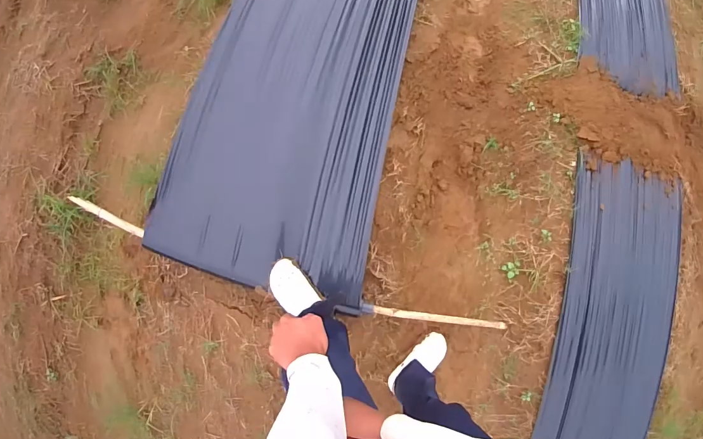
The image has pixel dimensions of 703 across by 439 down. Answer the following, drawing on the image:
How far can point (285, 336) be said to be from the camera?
620 millimetres

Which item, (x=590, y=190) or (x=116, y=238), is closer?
(x=590, y=190)

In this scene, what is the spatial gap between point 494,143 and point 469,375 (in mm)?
864

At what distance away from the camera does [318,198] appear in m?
1.209

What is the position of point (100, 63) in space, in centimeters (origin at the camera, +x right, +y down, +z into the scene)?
(-109.3, -58.9, 130.0)

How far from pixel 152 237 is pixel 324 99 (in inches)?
27.92

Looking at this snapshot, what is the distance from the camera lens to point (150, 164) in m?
1.292

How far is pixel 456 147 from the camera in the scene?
136.5 centimetres

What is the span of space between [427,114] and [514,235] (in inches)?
21.11

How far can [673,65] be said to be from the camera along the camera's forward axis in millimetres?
1205

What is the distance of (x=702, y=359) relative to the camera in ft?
4.215

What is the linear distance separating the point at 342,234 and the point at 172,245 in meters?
0.536

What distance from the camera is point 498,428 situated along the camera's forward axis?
4.074ft

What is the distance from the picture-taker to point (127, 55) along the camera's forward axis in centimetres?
133.2

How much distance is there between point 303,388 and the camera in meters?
0.477

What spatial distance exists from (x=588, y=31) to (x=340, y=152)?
44.26 inches

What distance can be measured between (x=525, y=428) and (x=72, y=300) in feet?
5.912

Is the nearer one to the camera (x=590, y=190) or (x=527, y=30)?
(x=590, y=190)

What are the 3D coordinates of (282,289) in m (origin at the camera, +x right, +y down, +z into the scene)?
(-0.205, 0.206, 1.121)

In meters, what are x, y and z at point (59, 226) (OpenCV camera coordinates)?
(-1.183, 0.082, 1.244)
